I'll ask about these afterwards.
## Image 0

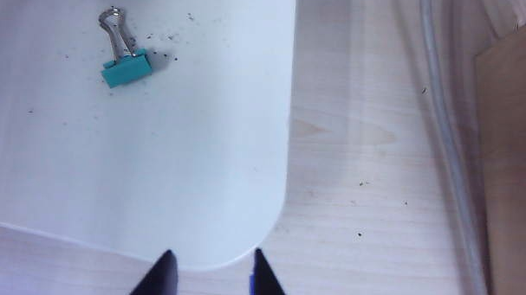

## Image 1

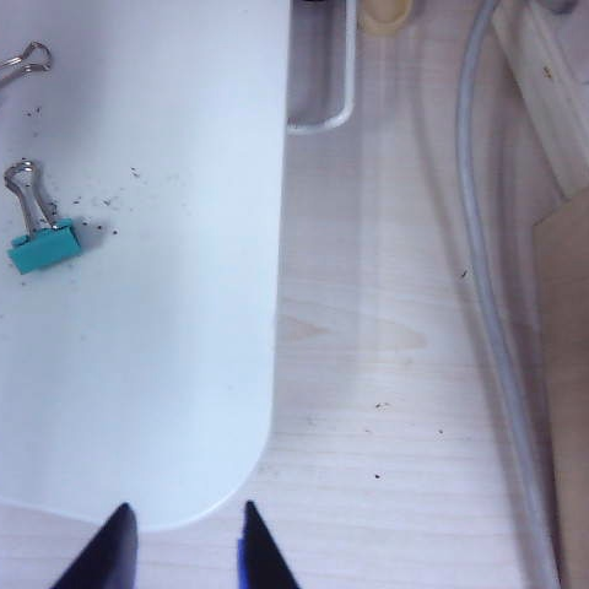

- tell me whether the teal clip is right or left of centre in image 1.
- Left.
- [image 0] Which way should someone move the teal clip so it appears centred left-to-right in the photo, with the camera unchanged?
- Right.
